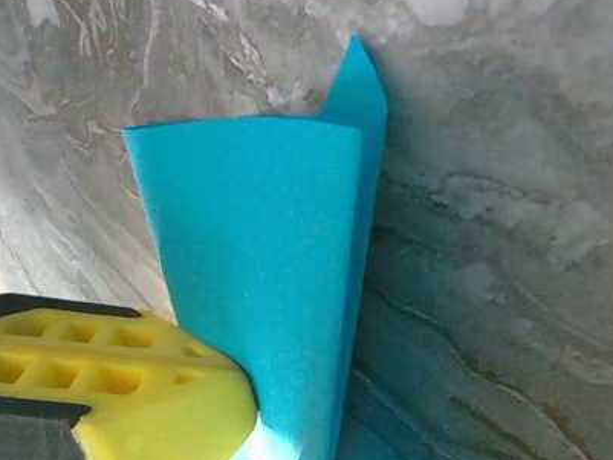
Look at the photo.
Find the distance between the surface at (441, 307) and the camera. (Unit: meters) 0.082 m
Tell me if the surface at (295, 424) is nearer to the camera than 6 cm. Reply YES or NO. NO
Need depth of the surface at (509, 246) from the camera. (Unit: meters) 0.070 m
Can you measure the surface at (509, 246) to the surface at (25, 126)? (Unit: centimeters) 18.6 cm
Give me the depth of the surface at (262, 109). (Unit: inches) 3.9 in
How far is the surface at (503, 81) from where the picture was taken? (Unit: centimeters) 6.4 cm
